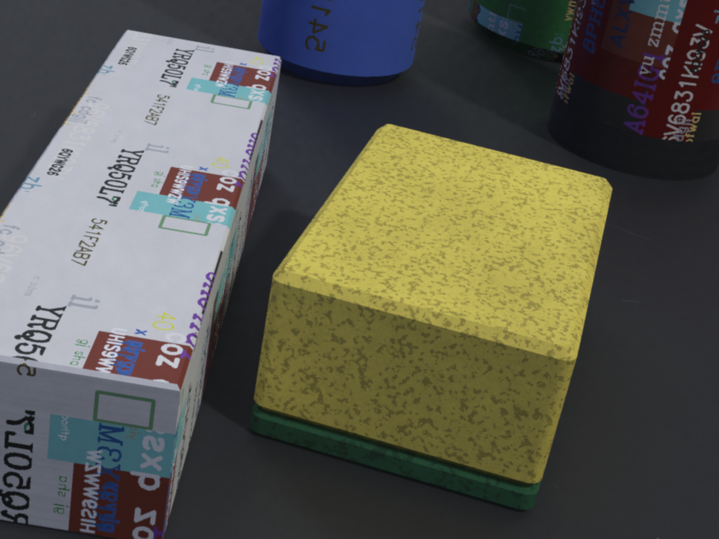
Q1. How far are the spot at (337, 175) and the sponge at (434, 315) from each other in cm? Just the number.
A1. 15.9

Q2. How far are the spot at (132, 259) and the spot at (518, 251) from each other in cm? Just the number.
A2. 8.6

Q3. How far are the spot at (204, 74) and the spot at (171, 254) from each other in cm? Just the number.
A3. 11.0

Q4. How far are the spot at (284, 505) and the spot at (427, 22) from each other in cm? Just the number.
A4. 35.4

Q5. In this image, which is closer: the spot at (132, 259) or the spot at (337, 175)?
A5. spot at (132, 259)

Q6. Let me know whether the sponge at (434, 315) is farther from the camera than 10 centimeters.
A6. yes

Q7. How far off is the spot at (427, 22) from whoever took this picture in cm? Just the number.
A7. 58.0

